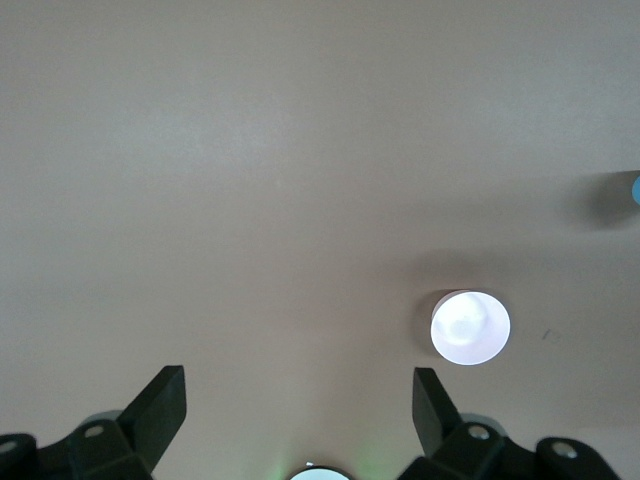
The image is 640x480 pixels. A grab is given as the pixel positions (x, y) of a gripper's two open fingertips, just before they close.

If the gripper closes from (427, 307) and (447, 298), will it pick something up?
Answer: No

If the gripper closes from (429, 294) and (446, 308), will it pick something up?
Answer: Yes

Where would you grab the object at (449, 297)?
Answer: [[434, 288], [447, 308]]

